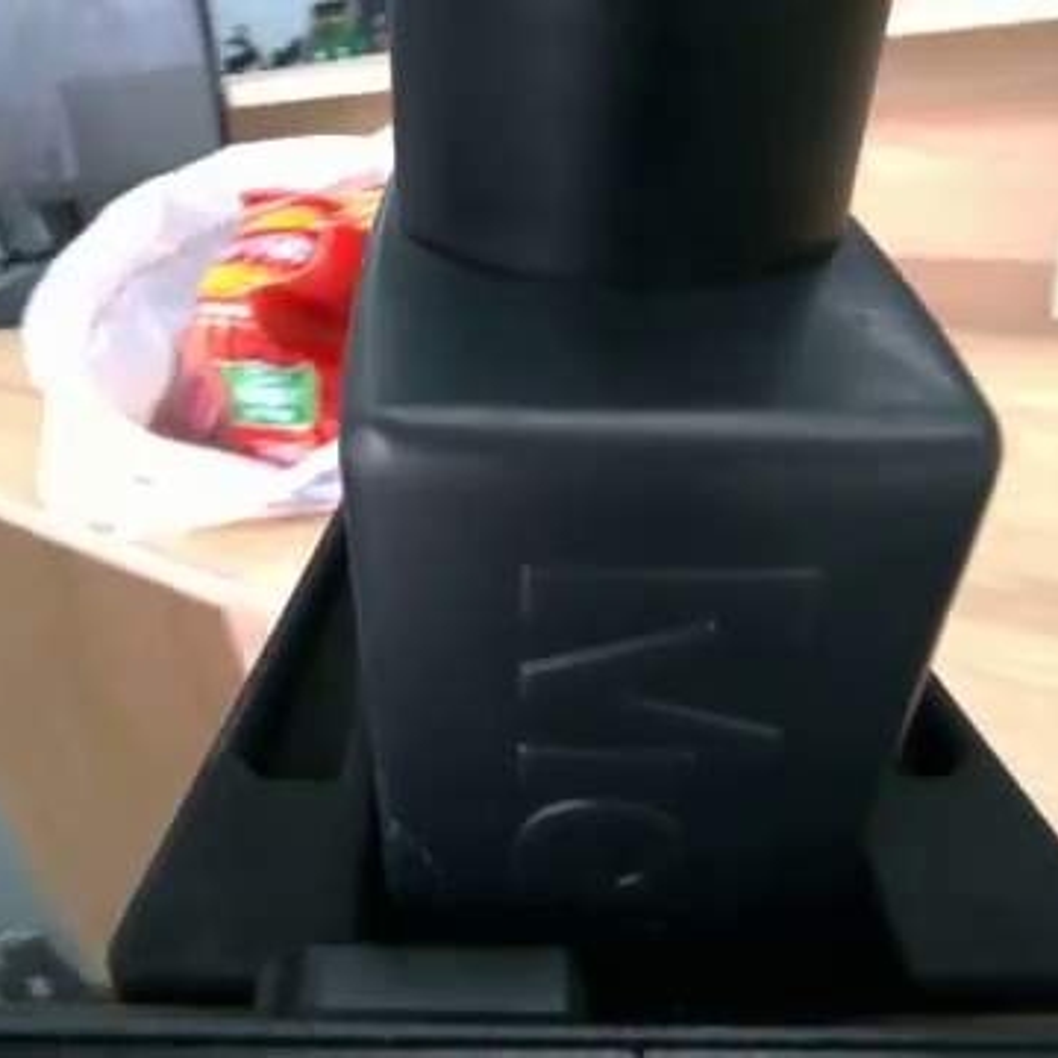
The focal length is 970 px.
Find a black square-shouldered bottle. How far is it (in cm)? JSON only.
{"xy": [668, 445], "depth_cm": 5.0}
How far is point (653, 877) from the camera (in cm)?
7.1
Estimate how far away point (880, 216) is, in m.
0.66
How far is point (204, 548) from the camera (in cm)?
47.7
